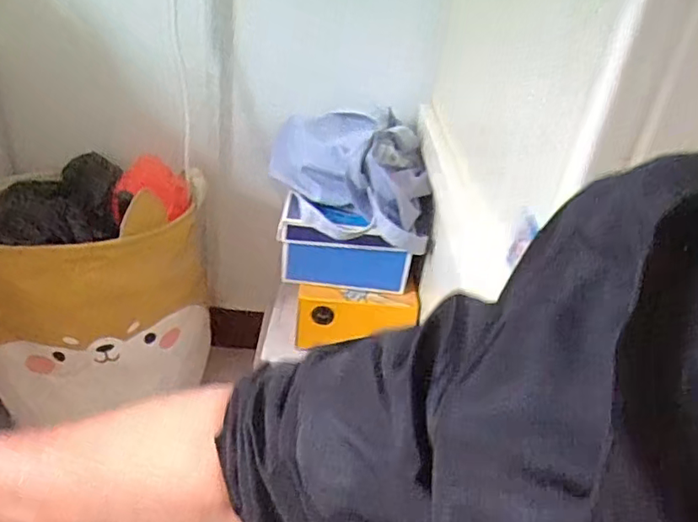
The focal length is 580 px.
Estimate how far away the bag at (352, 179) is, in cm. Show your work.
Endpoints: (270, 176), (428, 176)
Physical span ≈ 22.7 cm
Apparent span = 428 − 270 = 158 px
Depth = focal length × physical span ÷ apparent span = 580 × 22.7 ÷ 158 = 83.3 cm
